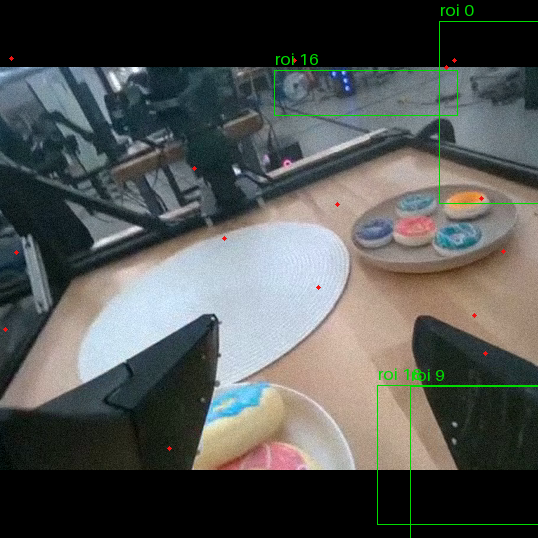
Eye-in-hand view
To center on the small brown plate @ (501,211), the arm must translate right.
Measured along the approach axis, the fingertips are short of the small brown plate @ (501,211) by 0.337 meters.
